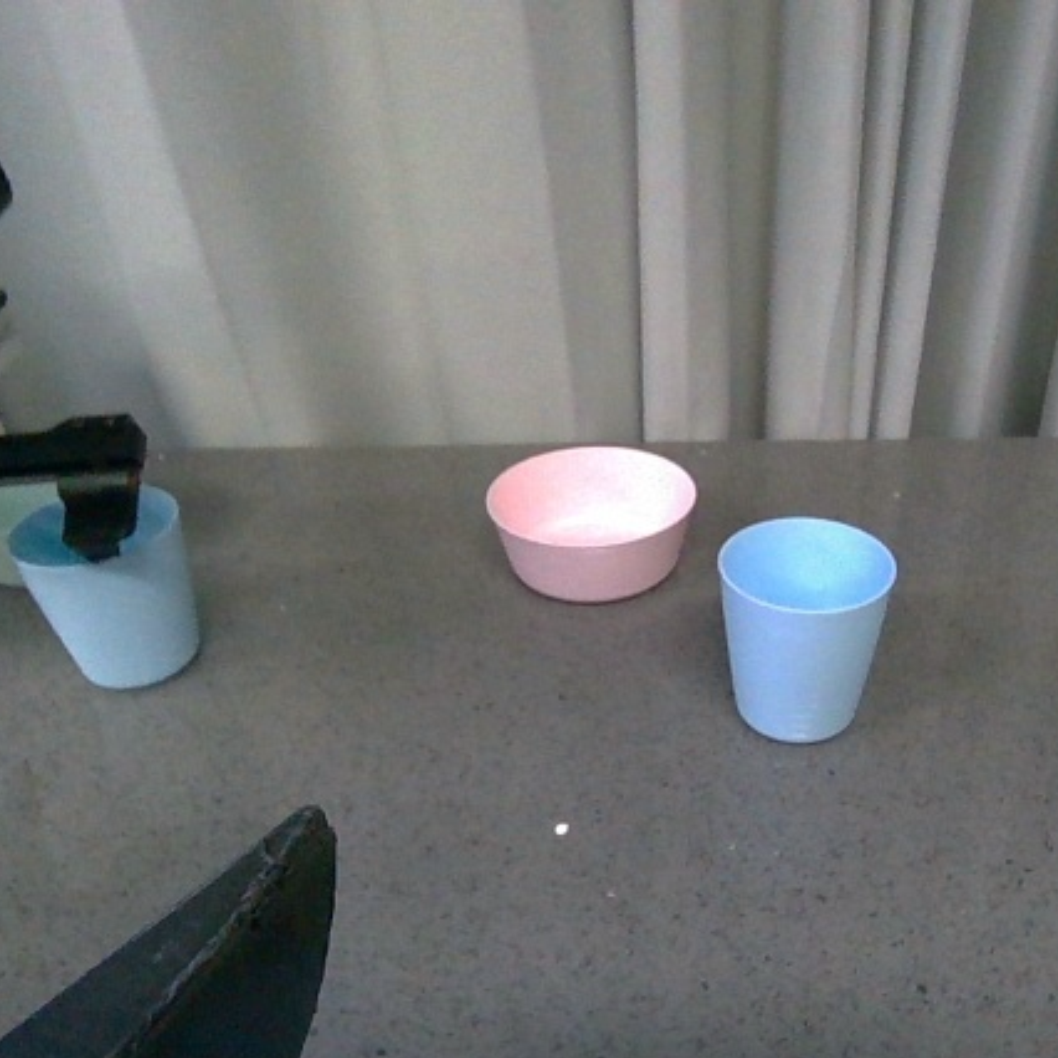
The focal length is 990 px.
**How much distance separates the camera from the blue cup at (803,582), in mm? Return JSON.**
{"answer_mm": 473}

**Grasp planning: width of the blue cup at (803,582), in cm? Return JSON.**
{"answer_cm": 6.6}

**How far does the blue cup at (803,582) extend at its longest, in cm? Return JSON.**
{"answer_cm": 10.4}

